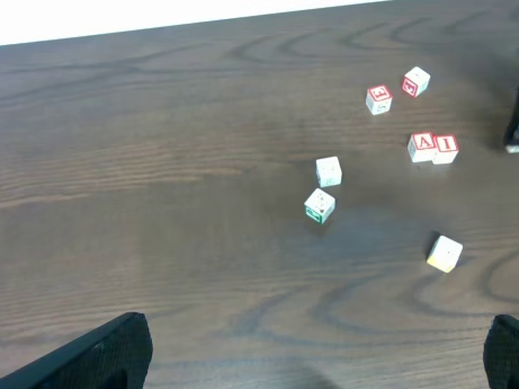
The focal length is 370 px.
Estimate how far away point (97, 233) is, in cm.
49.5
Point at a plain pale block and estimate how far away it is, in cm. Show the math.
Pixel: (443, 258)
Edges: (438, 268), (452, 240)
Apparent size = √((452 - 438)² + (268 - 240)²) = 31 px
Actual size ≈ 4.0 cm
Depth = focal length · actual size / apparent size = 370 · 4.0 / 31 = 47.7 cm
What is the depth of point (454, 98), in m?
0.601
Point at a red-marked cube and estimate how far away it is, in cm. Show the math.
Pixel: (422, 147)
Edges: (408, 147), (436, 147)
Apparent size = 436 - 408 = 28 px
Actual size ≈ 3.9 cm
Depth = focal length · actual size / apparent size = 370 · 3.9 / 28 = 51.5 cm
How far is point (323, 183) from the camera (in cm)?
51.3
